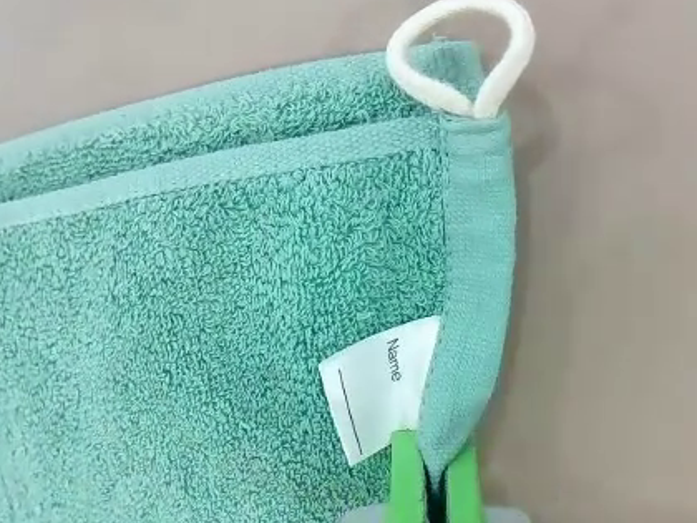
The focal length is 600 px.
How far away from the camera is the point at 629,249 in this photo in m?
0.139

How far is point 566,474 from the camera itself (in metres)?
0.150

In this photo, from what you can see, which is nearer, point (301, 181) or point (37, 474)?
point (301, 181)

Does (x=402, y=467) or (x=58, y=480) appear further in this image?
(x=58, y=480)

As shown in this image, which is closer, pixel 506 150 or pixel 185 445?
pixel 506 150

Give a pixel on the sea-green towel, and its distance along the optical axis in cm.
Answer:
(138, 307), 15.0 cm

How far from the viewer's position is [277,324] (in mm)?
143

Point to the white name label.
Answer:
(379,389)

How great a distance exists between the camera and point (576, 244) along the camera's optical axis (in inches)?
5.57

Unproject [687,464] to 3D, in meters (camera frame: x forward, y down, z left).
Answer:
(0.143, 0.056, -0.094)

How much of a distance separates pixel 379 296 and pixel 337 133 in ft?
0.127

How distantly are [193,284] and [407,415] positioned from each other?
61mm

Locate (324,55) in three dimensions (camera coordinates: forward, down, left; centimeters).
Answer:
(14.7, -5.2, 0.7)

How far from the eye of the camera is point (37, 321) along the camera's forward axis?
0.512ft

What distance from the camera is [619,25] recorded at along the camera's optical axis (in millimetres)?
132

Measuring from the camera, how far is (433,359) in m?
0.132

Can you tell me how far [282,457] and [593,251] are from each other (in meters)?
0.093

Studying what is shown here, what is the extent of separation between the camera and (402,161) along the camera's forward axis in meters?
0.134

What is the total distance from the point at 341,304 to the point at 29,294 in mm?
91
